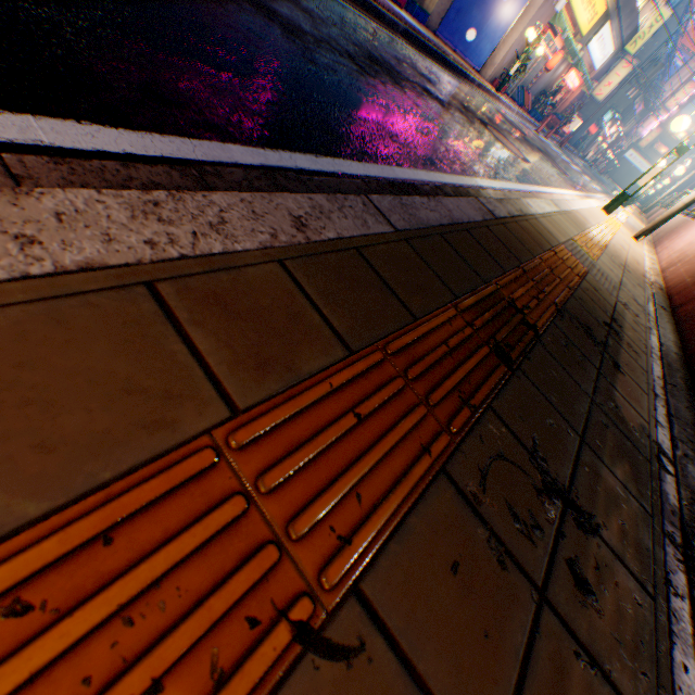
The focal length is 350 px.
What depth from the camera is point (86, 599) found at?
40cm

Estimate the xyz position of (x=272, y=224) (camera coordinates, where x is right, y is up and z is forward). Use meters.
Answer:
(-0.22, 0.36, 1.02)

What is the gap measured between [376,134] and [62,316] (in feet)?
9.67

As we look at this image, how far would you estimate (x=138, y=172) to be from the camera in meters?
1.14

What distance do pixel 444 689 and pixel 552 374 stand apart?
122 cm

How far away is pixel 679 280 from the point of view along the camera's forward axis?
4.98 metres

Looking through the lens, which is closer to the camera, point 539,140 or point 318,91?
point 318,91

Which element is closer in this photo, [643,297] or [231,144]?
[231,144]

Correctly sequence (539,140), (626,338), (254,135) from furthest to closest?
(539,140) → (626,338) → (254,135)

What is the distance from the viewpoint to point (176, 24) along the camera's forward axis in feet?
6.63

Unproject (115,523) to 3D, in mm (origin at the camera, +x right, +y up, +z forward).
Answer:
(-301, -229, 451)

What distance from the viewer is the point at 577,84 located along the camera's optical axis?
2450cm

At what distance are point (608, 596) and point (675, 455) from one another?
3.86ft

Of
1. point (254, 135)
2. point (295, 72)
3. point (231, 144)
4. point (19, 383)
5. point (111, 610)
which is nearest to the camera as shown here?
point (111, 610)

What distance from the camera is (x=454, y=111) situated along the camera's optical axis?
625 cm

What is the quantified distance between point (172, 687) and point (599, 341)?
2428 millimetres

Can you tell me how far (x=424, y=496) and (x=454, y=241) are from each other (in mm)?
1366

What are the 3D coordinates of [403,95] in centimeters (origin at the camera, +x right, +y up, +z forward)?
(73, 329, 453)

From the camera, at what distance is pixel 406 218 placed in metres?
1.58

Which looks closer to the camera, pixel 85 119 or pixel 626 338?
pixel 85 119

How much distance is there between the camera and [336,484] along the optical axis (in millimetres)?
639

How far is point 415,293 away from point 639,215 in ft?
101

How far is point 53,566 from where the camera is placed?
40 cm
